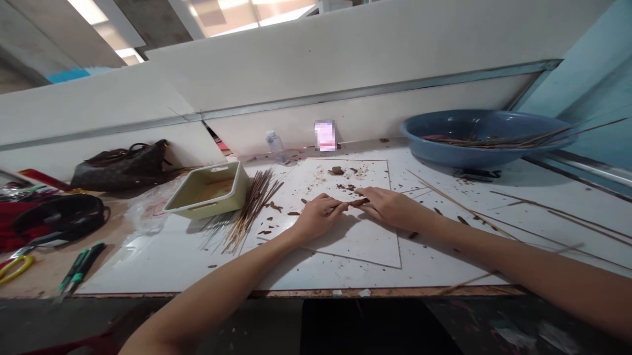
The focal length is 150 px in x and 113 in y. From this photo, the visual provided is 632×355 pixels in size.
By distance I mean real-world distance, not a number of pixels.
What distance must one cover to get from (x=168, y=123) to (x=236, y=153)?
30.4cm

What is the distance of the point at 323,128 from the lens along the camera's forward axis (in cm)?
68.0

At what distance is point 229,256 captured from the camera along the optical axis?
0.354m

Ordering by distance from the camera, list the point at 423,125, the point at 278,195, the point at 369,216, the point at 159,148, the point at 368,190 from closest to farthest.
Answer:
the point at 368,190 < the point at 369,216 < the point at 278,195 < the point at 423,125 < the point at 159,148

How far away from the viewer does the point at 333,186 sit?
0.490 metres

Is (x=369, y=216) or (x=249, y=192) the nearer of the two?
(x=369, y=216)

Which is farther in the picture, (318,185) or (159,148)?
(159,148)

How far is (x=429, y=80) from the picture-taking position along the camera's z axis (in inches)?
19.50

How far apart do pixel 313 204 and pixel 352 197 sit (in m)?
0.165

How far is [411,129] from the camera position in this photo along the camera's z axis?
0.645 meters

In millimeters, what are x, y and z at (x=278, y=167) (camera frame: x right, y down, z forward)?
(-150, -55, 667)

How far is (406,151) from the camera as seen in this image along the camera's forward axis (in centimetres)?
61.9

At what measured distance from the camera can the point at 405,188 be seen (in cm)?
44.9

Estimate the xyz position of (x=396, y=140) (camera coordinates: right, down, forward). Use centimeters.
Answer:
(38.4, -22.3, 69.7)

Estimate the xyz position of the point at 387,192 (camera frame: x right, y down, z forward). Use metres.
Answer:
(0.156, 0.043, 0.318)

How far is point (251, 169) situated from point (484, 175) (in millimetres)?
804

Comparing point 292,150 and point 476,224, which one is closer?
point 476,224

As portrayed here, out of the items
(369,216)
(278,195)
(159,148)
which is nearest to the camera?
(369,216)

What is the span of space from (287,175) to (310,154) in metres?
0.201

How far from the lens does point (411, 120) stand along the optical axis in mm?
611

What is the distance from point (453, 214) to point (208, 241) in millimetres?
614

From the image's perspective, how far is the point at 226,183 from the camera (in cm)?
61.2

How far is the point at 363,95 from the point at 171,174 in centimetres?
103.7
